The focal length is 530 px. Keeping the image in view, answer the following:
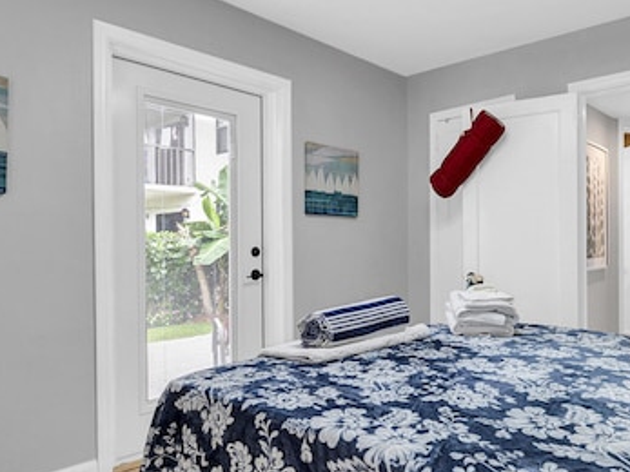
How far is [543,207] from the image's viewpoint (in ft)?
10.7

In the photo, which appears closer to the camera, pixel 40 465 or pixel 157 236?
pixel 40 465

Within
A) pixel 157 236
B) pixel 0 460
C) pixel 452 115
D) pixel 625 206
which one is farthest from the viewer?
pixel 625 206

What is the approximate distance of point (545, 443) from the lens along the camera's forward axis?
100 cm

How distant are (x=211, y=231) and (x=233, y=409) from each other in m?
1.85

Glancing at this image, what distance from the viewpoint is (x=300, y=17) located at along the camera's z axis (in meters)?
3.28

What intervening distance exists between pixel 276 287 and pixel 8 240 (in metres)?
1.42

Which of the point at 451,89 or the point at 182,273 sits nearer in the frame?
the point at 182,273

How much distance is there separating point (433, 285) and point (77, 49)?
8.73ft

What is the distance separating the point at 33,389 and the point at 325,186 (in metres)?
1.99

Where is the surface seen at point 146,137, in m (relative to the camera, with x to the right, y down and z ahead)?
(-0.84, -0.50, 2.91)

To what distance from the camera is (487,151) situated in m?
3.53

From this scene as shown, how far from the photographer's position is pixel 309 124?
141 inches

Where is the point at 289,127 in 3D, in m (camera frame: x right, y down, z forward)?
(-0.14, -0.67, 3.42)

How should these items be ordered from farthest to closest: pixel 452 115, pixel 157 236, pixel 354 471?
pixel 452 115, pixel 157 236, pixel 354 471

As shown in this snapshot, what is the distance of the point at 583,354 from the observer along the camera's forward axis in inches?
67.8

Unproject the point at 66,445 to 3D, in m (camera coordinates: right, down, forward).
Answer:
(-1.08, 0.93, 2.52)

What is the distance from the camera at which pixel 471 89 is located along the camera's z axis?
12.5 feet

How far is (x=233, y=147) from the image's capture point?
3.26 m

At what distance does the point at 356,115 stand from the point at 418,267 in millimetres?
1255

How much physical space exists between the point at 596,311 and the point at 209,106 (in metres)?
3.27

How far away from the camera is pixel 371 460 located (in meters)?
1.02

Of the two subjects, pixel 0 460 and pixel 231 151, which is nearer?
pixel 0 460
